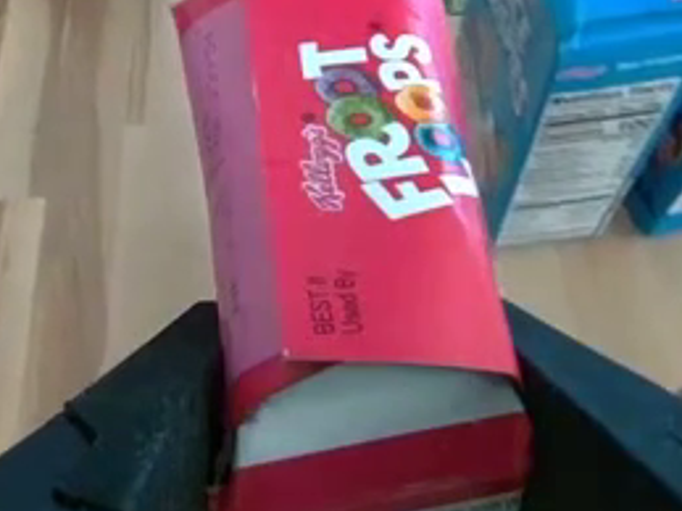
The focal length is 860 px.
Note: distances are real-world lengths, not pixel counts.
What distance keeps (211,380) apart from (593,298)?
0.245 meters

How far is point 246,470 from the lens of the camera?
0.087 meters

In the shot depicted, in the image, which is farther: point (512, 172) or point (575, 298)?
point (575, 298)

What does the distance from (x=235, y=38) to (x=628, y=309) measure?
0.235 meters

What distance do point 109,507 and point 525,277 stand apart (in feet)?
0.875

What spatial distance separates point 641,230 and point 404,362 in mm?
256

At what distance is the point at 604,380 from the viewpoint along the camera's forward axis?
0.272 ft

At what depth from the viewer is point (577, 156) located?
259 mm

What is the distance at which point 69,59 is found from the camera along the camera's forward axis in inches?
21.40

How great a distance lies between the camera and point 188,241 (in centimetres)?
48.6

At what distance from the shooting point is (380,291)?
8.8 centimetres

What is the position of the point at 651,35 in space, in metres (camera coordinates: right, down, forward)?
(0.076, -0.055, 0.213)

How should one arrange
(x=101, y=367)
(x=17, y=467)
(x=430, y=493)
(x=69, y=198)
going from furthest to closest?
(x=69, y=198)
(x=101, y=367)
(x=430, y=493)
(x=17, y=467)

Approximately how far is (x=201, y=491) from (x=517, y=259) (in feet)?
0.801

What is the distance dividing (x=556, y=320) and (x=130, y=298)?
0.253 m

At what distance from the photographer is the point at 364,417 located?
3.46 inches

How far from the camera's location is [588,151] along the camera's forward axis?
0.257 metres

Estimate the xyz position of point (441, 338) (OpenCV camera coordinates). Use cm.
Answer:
(1.0, 0.8, 8.6)

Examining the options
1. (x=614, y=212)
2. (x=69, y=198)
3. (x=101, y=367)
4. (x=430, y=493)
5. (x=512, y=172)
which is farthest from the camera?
(x=69, y=198)

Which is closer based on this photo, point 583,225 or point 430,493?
point 430,493

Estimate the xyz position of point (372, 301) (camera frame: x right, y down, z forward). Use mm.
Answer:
(3, 4, 87)

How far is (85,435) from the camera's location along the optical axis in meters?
0.070

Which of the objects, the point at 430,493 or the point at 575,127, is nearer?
the point at 430,493
